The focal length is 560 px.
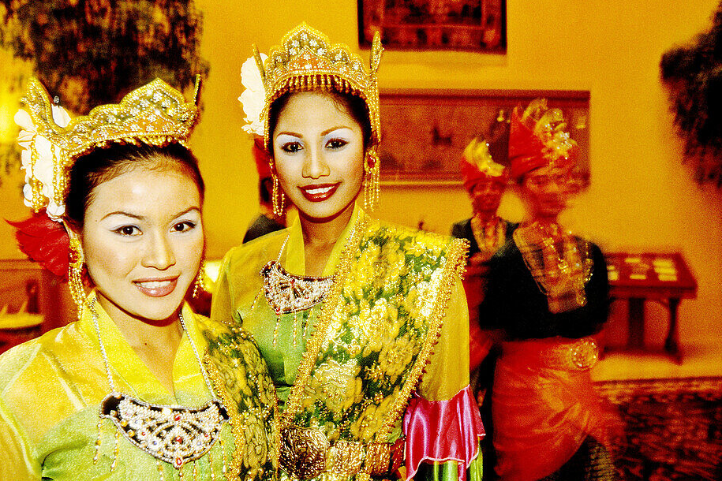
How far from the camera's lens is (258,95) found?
4.56ft

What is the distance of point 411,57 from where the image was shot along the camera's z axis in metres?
5.60

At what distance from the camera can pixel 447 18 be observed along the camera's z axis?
18.3ft

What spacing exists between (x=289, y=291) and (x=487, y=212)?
2.32 metres

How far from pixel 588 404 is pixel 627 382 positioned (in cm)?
321

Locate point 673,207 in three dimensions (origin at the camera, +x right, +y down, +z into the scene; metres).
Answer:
(3.33, -0.35, 6.02)

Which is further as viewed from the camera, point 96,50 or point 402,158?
point 402,158

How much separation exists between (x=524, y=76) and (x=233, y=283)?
5.10 m

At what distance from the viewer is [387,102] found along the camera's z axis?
217 inches

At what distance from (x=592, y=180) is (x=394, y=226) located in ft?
16.4

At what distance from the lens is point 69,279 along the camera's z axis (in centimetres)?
97

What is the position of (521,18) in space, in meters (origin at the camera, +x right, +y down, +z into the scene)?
(1.65, -2.29, 5.73)

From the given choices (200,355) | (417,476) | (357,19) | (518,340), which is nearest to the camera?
(200,355)

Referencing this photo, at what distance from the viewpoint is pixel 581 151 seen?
5.76m

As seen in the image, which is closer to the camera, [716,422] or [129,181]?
[129,181]

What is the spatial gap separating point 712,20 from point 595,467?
16.9 ft

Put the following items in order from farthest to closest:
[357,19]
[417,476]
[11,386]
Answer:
1. [357,19]
2. [417,476]
3. [11,386]

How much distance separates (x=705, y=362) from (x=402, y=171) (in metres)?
3.47

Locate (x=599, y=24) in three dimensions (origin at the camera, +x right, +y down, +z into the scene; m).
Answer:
(2.48, -2.26, 5.81)

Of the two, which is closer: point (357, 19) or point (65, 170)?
point (65, 170)

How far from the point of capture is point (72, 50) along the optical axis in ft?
12.3

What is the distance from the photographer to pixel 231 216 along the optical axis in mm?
5503

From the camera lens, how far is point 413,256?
1402 millimetres
